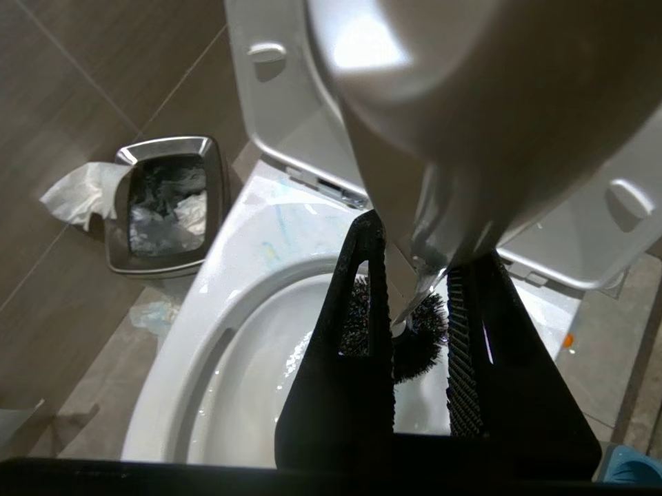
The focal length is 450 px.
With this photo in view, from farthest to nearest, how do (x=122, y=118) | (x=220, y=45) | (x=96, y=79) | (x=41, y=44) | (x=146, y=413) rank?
(x=220, y=45) → (x=122, y=118) → (x=96, y=79) → (x=41, y=44) → (x=146, y=413)

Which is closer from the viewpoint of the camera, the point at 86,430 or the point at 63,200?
the point at 63,200

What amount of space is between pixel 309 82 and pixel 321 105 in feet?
0.083

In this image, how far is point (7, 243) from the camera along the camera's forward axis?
65.3cm

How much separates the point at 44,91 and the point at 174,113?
9.22 inches

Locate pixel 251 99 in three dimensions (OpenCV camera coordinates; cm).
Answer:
(-7.7, -14.6, 44.5)

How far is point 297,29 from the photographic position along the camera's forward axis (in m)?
0.331

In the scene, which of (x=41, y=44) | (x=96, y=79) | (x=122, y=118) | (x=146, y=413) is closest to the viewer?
(x=146, y=413)

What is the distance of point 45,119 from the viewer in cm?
61.2

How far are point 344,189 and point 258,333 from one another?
0.219 meters

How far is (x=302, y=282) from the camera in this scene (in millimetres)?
565

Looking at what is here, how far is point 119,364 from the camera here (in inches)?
36.19

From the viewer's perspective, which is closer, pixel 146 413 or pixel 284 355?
pixel 146 413

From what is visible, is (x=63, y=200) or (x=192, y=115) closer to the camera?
(x=63, y=200)

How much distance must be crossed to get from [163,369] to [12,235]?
34.3 centimetres

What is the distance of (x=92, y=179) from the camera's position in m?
0.695

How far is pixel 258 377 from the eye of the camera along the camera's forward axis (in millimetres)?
595

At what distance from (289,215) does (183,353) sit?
19.0cm

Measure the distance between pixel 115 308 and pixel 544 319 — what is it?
2.610 ft

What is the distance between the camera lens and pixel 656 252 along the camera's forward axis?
85.0 centimetres

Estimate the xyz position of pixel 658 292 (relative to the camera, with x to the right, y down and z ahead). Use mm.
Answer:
(666, 91, 845)

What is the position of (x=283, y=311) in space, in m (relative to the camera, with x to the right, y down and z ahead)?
(-0.061, 0.082, 0.586)

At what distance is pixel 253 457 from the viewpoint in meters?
0.564
